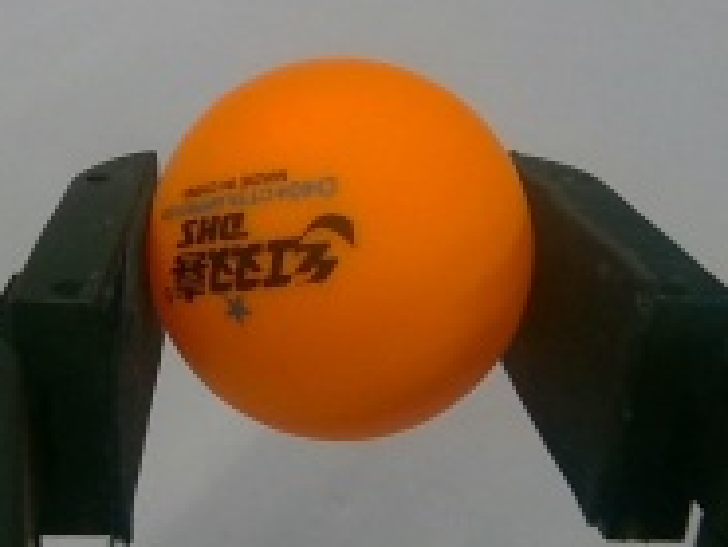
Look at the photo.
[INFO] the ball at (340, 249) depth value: 8.1 cm
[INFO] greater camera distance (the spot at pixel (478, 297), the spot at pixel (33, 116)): The spot at pixel (33, 116)
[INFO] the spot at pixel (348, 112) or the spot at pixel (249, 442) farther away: The spot at pixel (249, 442)
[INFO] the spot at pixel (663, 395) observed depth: 8.0 cm
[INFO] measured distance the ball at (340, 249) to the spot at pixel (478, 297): 1.5 cm
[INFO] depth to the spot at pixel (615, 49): 26.3 cm
